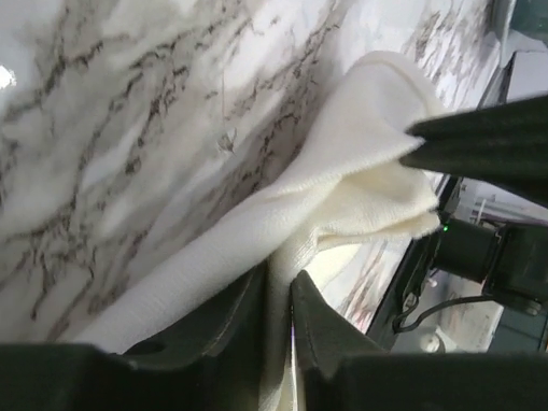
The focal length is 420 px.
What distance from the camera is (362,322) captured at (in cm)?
33.8

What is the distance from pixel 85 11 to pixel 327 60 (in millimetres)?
101

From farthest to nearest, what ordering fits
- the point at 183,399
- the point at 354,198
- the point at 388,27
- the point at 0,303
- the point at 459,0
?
the point at 459,0 > the point at 388,27 > the point at 354,198 > the point at 0,303 > the point at 183,399

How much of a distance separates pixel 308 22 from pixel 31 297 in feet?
0.382

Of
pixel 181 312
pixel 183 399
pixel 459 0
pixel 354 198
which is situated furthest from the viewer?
pixel 459 0

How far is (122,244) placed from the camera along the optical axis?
0.104m

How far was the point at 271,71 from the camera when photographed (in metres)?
0.135

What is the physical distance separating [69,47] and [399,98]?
3.97 inches

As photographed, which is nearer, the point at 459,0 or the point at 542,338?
the point at 459,0

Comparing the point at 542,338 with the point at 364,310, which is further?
the point at 542,338

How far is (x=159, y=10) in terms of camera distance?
0.310ft

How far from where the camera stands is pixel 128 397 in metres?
0.044

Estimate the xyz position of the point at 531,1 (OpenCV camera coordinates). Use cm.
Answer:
(24.1, -19.1, 38.9)

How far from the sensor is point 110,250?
0.333 ft

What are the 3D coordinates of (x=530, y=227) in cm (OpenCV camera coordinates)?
(25.6, 2.2, 40.7)

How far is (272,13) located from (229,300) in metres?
0.084

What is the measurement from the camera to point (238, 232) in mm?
114

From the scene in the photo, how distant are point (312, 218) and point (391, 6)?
0.417 feet

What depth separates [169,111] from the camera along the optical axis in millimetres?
105

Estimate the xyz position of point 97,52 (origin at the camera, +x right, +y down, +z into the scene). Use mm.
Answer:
(-35, -30, 85)

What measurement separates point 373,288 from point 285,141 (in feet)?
0.712

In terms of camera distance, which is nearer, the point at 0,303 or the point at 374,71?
the point at 0,303

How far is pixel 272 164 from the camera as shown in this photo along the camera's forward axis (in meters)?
0.152
